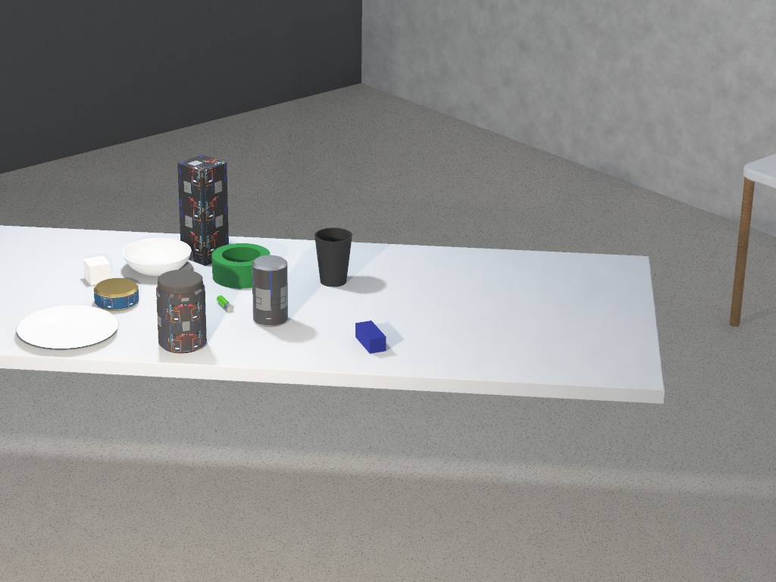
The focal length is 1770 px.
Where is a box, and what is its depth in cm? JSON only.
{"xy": [203, 206], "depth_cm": 352.7}
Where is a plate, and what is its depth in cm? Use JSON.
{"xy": [67, 326], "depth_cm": 330.6}
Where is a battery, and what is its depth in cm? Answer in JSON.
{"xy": [225, 303], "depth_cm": 338.8}
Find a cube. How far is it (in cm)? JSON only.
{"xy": [96, 270], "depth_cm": 347.8}
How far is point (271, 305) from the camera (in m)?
3.304
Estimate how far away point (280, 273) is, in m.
3.284
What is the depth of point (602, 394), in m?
3.133
